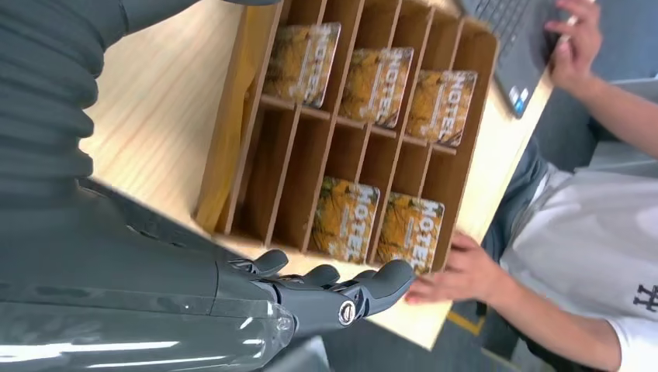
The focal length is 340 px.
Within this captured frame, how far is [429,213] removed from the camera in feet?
0.778

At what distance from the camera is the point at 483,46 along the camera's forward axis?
0.862 feet

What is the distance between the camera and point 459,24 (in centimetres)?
24.9

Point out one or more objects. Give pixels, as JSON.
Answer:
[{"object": "rack", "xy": [249, 139]}]

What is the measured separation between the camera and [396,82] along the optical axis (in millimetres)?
222

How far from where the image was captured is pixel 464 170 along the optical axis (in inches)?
9.77
